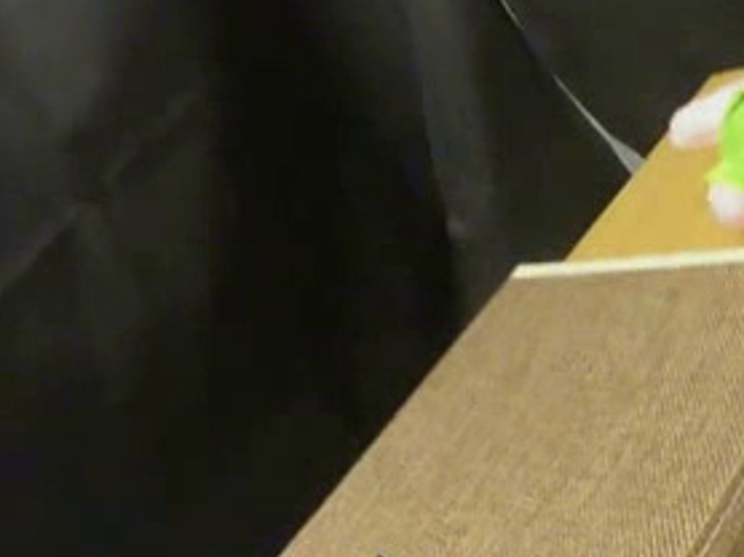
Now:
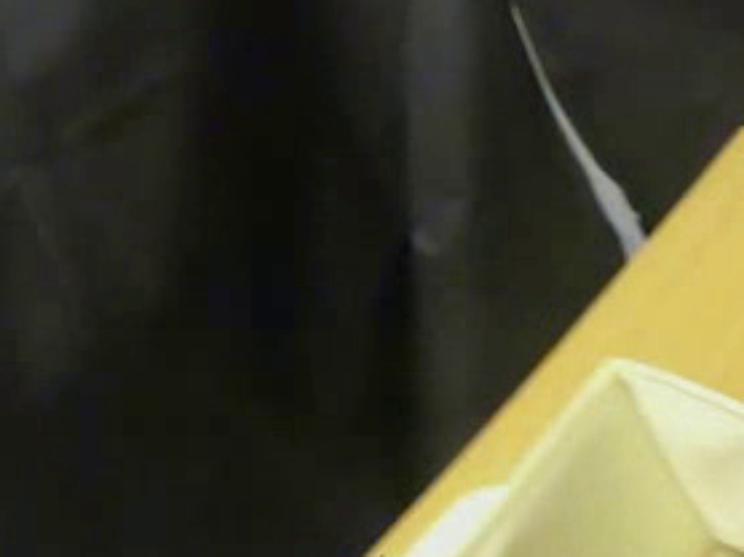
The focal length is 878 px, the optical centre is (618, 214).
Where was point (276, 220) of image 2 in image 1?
[313, 221]
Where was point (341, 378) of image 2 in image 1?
[395, 356]
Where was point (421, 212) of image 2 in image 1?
[449, 198]
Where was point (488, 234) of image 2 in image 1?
[507, 208]
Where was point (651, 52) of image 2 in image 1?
[633, 18]
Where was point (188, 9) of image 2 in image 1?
[201, 48]
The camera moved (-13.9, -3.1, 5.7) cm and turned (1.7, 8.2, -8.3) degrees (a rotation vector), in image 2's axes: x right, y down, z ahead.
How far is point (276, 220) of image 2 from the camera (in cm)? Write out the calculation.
In image 1: (313, 221)
Lens distortion: too large to triangulate
Estimated depth ≈ 87.3 cm
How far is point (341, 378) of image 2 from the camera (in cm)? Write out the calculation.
In image 1: (395, 356)
Lens distortion: too large to triangulate
Estimated depth ≈ 92.5 cm
